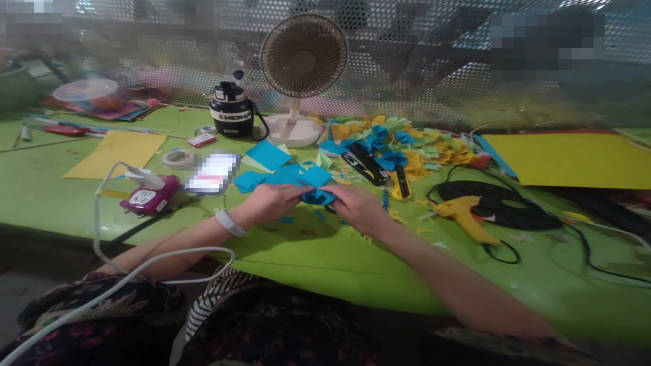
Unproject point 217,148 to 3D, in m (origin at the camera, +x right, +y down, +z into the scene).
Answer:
(-0.290, -0.125, 0.432)

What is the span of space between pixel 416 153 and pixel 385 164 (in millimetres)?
94

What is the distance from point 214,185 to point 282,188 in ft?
0.561

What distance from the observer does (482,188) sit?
535 millimetres

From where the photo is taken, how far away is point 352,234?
0.359 meters

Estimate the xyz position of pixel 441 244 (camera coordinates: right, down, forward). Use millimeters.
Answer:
(199, 145, 394)

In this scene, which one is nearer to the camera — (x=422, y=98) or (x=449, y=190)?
(x=449, y=190)

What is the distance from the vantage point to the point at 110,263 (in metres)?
0.171

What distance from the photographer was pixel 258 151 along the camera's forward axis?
448 millimetres

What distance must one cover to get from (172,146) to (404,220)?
608 mm

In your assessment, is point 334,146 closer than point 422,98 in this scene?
Yes

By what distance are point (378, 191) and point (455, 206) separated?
5.54 inches

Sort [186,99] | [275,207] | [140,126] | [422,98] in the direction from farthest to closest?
[422,98] > [186,99] > [140,126] > [275,207]

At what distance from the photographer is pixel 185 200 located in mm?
307

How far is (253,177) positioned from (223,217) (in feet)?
0.564

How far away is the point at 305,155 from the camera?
0.499 m

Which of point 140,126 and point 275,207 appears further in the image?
point 140,126

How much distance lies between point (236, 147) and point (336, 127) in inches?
13.07

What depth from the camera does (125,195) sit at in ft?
0.598

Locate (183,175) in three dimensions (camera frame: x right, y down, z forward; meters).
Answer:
(-0.315, -0.020, 0.343)

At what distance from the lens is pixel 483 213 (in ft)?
1.573

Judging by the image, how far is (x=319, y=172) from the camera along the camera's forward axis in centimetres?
42.1

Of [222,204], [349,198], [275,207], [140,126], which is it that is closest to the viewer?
[275,207]
